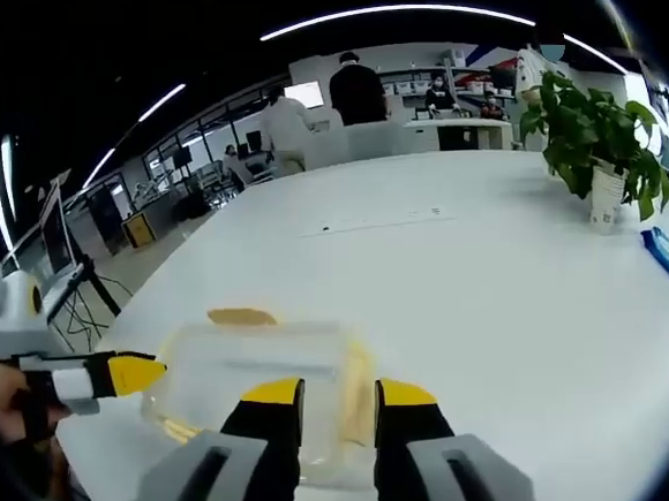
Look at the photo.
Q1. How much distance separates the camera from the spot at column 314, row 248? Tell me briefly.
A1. The distance between the lens and the spot at column 314, row 248 is 40.5cm.

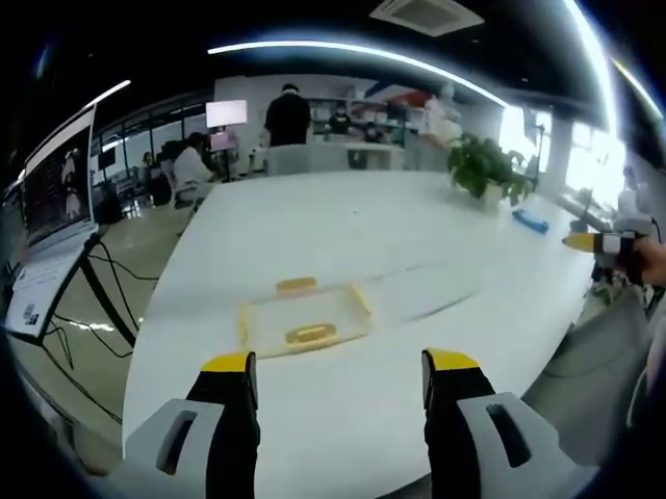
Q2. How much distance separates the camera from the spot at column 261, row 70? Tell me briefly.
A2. The distance between the lens and the spot at column 261, row 70 is 346.4cm.

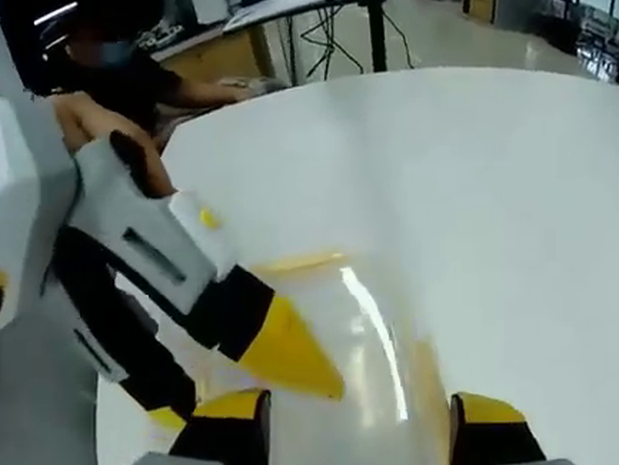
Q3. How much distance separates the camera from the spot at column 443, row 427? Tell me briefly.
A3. The distance between the lens and the spot at column 443, row 427 is 14.8cm.

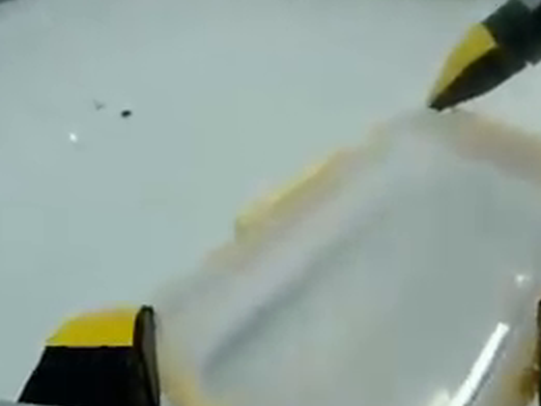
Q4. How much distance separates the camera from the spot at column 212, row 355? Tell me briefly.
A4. The distance between the lens and the spot at column 212, row 355 is 18.0cm.

